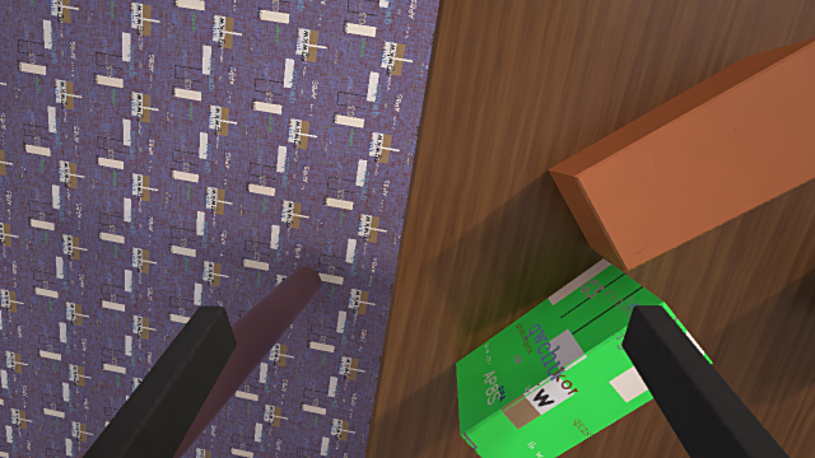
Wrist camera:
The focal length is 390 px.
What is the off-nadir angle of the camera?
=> 14°
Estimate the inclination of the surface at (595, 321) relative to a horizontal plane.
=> 90°
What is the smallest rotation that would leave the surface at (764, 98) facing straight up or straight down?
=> 0°
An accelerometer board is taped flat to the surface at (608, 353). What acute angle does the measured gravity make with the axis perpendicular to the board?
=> 1°
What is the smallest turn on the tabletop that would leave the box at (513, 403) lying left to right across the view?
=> 41°
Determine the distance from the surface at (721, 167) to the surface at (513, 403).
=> 9.9 centimetres
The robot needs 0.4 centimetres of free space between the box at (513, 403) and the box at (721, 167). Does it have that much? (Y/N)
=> Y
